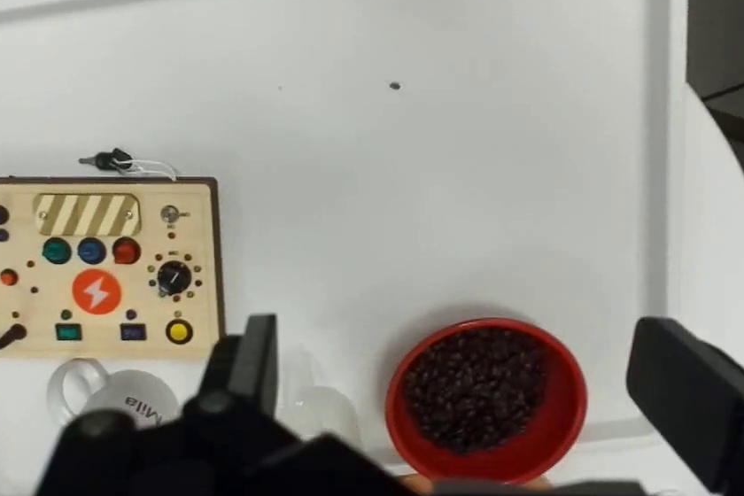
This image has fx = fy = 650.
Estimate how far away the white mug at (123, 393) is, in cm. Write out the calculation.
Physical size ≈ 10.6 cm
Edges: (46, 390), (174, 396)
Apparent size = √((174 - 46)² + (396 - 390)²) = 128 px
Distance from the camera = focal length · physical size / apparent size = 650 · 10.6 / 128 = 53.8 cm
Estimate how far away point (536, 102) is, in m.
0.50
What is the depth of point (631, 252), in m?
0.54
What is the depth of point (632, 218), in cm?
53.2
